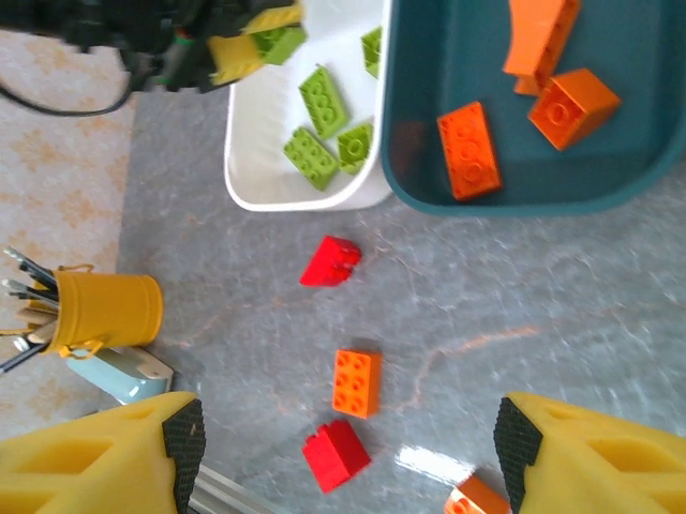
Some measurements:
Which way the red brick seen at <336, 455> moves to reach the oblong orange brick seen at <468, 150>, left or right in the image: right.
Considering only the image's vertical axis, the way the red brick seen at <336, 455> lies from the oblong orange brick seen at <468, 150> is down.
